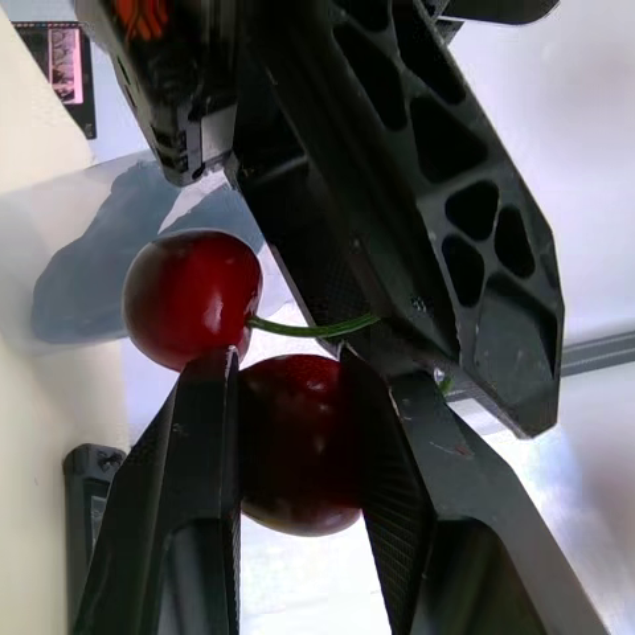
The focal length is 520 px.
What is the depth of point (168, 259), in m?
0.104
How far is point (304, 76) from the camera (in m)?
0.073
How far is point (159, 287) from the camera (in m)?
0.104
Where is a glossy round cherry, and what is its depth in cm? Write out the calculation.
Location: (192, 290)
Edges: (123, 300), (258, 300)
Apparent span = 258 - 123 = 135 px
Actual span ≈ 2.9 cm
Distance = focal length × actual span / apparent span = 520 × 2.9 / 135 = 11.2 cm
